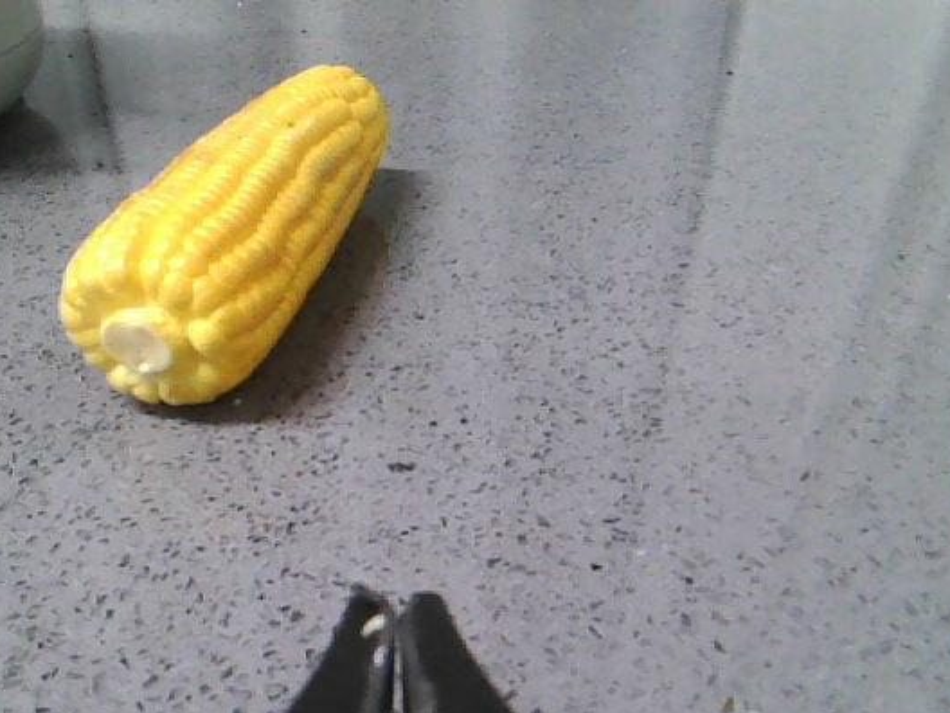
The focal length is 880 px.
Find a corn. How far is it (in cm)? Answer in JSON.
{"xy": [184, 288], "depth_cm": 19.3}
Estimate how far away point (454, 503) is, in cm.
19.4
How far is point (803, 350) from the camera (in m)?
0.239
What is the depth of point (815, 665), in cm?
16.0
